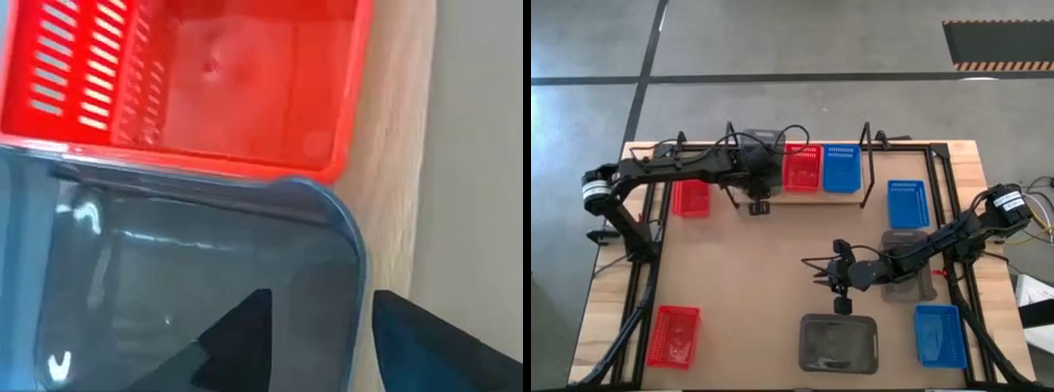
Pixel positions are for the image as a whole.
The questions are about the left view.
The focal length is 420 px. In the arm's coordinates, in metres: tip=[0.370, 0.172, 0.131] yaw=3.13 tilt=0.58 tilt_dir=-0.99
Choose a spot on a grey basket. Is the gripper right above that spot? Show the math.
Grey basket: pixel (128, 321)
Spot straight below the gripper: (389, 295)
Offset right in the picture ≈ -0.154 m
Offset up in the picture ≈ -0.015 m
Picture right, in the arm's axes = (cos(yaw), sin(yaw)) = (cos(3.13), sin(3.13)) = (-1.000, 0.012)
Picture up, in the arm's axes = (-sin(yaw), cos(yaw)) = (-0.012, -1.000)
Move = offset right * picture right + offset up * picture up = -0.154 * (-1.000, 0.012) + (-0.015) * (-0.012, -1.000) = (0.154, 0.013) m
Target = tip + move = (0.370, 0.172) + (0.154, 0.013) = (0.524, 0.185) m
Length of the move = sqrt(0.154^2 + 0.013^2) = 0.155 m
Lined up (within 0.02 m)? 0.155 >= 0.02, so no
